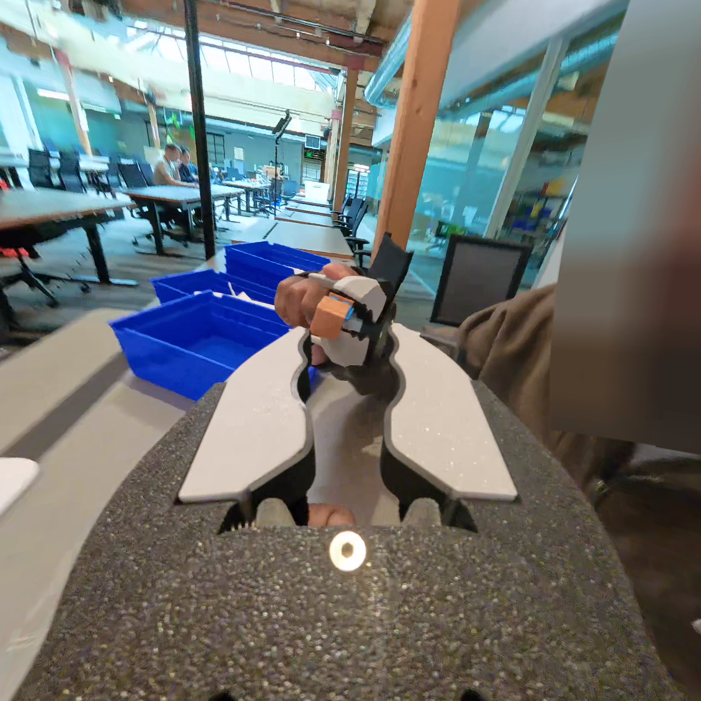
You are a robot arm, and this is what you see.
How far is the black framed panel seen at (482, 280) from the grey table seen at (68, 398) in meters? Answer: 1.052 meters.
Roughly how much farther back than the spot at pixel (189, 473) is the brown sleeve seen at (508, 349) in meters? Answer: 0.332 meters.
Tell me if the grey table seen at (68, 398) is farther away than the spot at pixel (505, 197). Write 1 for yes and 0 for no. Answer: 0
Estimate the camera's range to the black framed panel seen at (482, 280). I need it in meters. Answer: 0.970 meters.
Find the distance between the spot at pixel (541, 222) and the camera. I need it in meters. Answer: 3.105 meters.
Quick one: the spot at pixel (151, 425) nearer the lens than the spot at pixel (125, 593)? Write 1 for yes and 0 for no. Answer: 0
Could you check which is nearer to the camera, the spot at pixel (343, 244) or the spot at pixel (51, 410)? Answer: The spot at pixel (51, 410).
